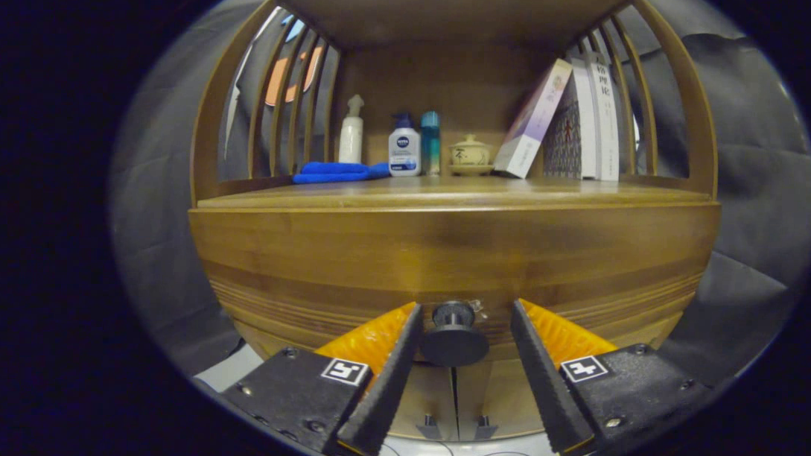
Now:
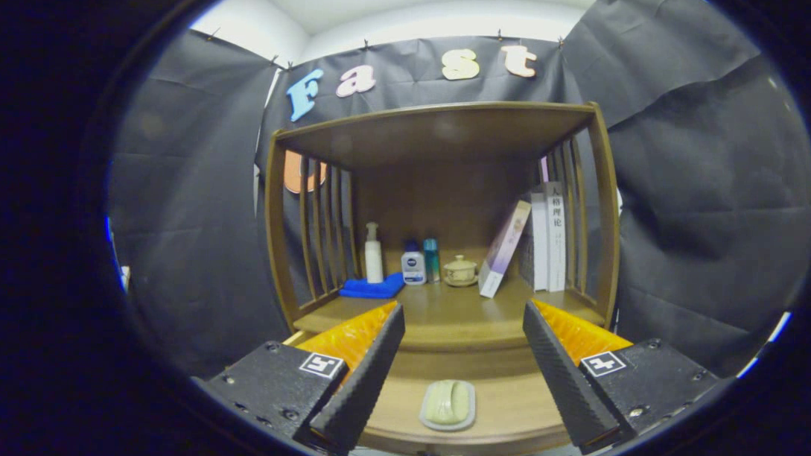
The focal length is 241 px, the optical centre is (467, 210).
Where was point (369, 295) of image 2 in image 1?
[335, 177]
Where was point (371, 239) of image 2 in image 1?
[351, 116]
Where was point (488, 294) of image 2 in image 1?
[518, 171]
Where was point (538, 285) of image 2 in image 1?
[584, 170]
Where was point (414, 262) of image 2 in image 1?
[406, 142]
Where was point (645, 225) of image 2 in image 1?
[667, 159]
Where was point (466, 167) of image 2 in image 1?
[483, 47]
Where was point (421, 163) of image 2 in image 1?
[430, 37]
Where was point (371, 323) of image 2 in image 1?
on the gripper
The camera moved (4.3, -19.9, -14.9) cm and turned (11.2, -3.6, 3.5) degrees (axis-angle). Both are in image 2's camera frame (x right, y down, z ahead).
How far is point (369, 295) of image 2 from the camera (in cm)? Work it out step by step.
In image 1: (335, 177)
Lens distortion: too large to triangulate
Depth ≈ 47.4 cm
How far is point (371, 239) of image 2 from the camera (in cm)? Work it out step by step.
In image 1: (351, 116)
Lens distortion: too large to triangulate
Depth ≈ 59.5 cm
